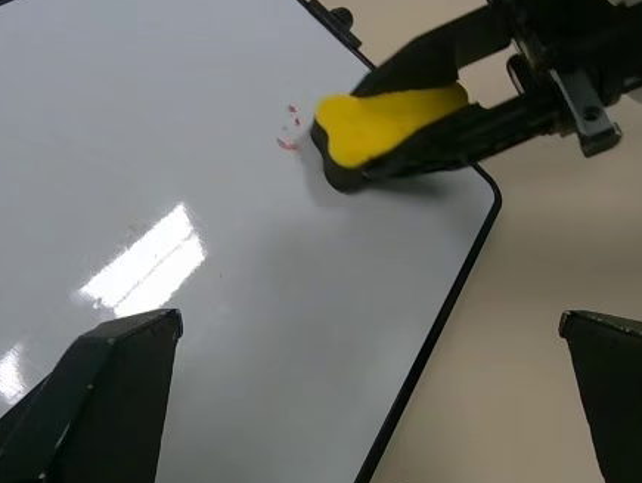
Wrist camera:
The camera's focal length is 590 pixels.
Estimate the distance that separates the surface at 450,414 and the eraser seen at 393,123.

0.112m

Straight-line distance, the surface at 167,149 to the surface at 439,315?

0.118m

Say how far the surface at 416,452 is from the surface at 456,160.

0.106m

For my depth test, please say which of the surface at 416,452 and the surface at 408,284 is the farther object.

The surface at 408,284

Given the surface at 450,414 and the surface at 375,191, return the one farther from the camera.

The surface at 375,191

